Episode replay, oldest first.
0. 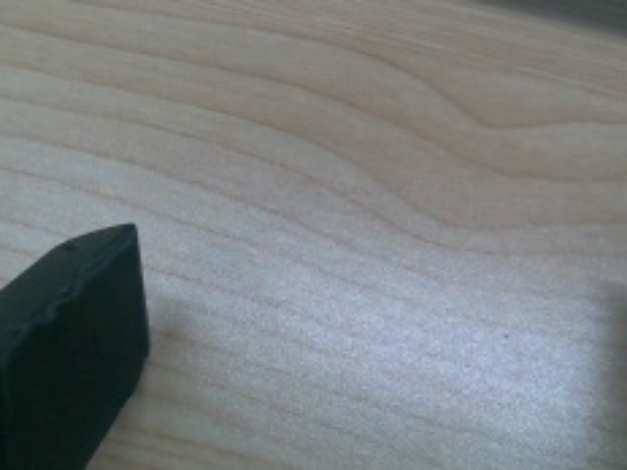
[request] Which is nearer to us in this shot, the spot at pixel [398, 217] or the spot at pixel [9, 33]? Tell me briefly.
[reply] The spot at pixel [398, 217] is closest.
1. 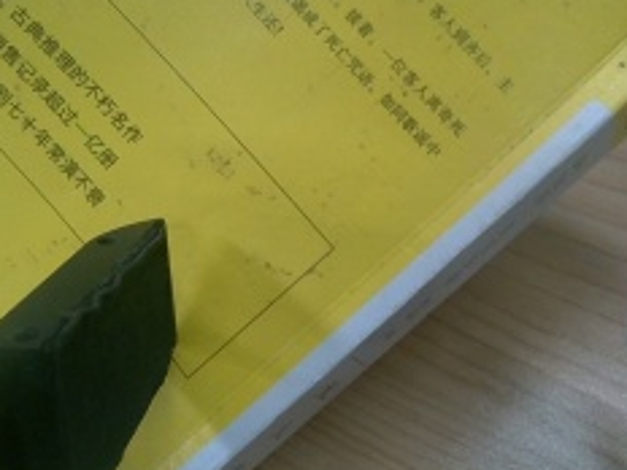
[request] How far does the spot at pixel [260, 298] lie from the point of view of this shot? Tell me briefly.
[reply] It's roughly 0.109 meters from the lens.
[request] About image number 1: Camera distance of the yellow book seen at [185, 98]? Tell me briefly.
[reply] Somewhere near 0.110 meters.
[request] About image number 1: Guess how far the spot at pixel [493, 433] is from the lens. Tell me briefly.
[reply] The camera is 0.123 meters from the spot at pixel [493, 433].
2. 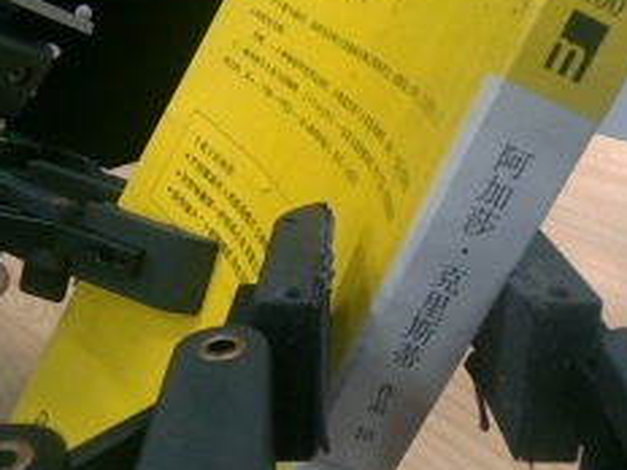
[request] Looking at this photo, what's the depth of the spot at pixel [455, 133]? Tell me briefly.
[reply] Around 0.072 meters.
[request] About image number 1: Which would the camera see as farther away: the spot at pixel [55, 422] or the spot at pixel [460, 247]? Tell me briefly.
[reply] The spot at pixel [460, 247] is more distant.
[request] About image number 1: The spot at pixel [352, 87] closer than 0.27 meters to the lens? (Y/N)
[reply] Y
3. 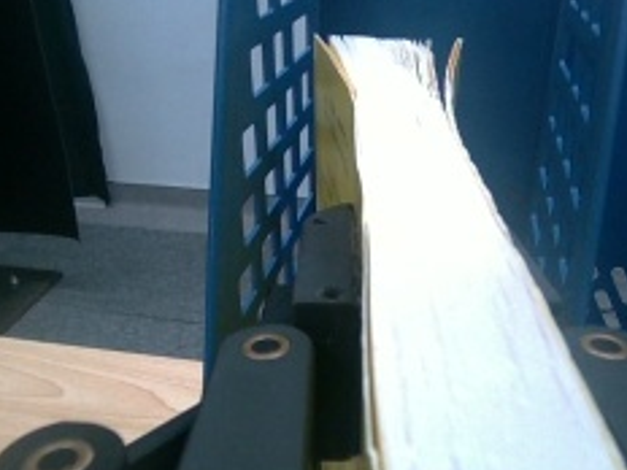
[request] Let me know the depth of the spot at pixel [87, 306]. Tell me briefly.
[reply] That's 1.512 meters.
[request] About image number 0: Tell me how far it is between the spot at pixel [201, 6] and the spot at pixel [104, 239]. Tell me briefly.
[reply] 0.079 meters
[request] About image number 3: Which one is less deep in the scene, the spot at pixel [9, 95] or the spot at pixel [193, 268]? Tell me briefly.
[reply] Going with the spot at pixel [9, 95].
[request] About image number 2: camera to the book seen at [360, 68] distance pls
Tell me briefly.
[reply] The depth is 0.142 meters.
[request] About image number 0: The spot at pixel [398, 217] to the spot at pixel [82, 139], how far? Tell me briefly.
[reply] approx 0.066 meters
